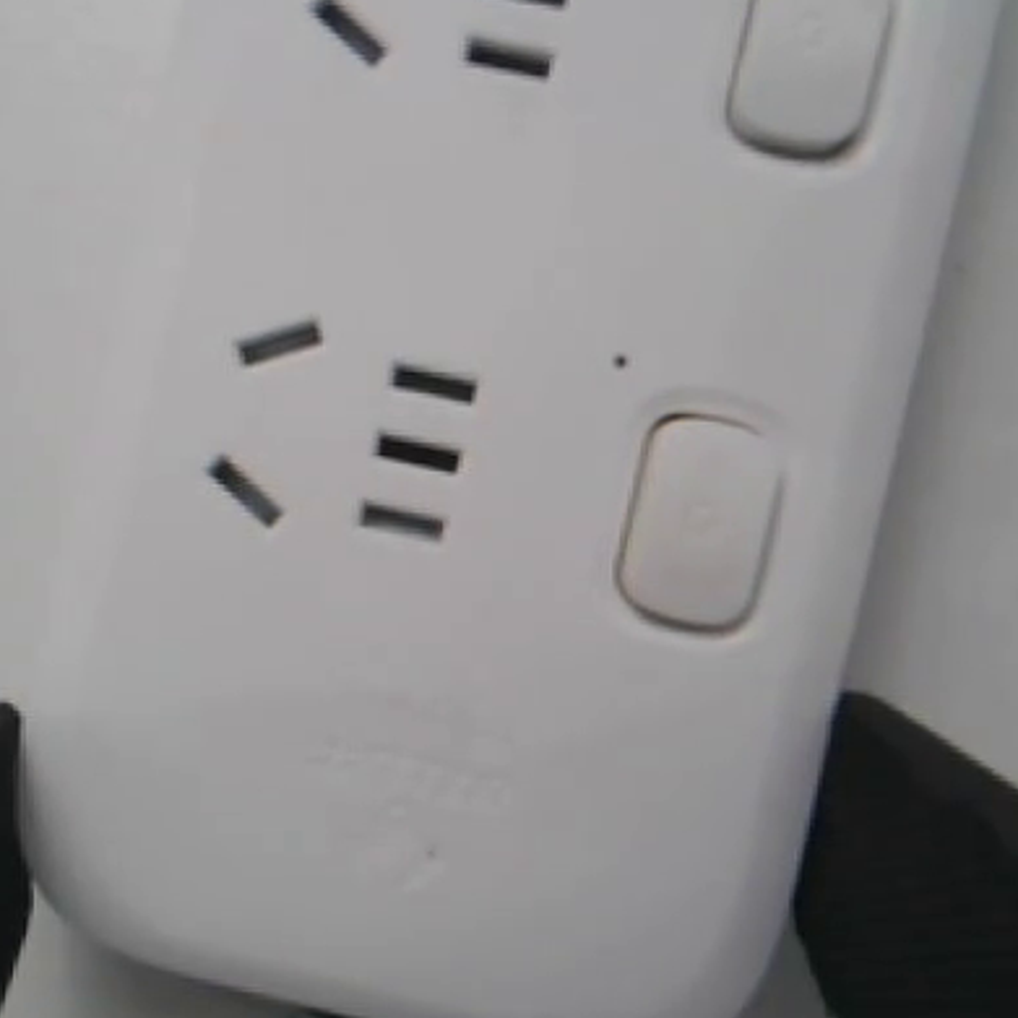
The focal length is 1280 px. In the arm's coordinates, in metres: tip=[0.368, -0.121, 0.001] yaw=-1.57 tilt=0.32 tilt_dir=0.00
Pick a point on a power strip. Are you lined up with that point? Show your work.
Power strip: pixel (436, 719)
Spot straight below the gripper: (421, 843)
Offset right in the image ≈ 0.001 m
Offset up in the image ≈ 0.014 m
Image right, in the arm's axes = (cos(yaw), sin(yaw)) = (cos(-1.57), sin(-1.57)) = (0.001, -1.000)
Image up, in the arm's axes = (-sin(yaw), cos(yaw)) = (1.000, 0.001)
Move = offset right * image right + offset up * image up = 0.001 * (0.001, -1.000) + 0.014 * (1.000, 0.001) = (0.014, -0.001) m
Goal = tip + move = (0.368, -0.121) + (0.014, -0.001) = (0.382, -0.122) m
Length of the move = sqrt(0.014^2 + (-0.001)^2) = 0.014 m
Lined up (within 0.02 m)? 0.014 < 0.02, so yes
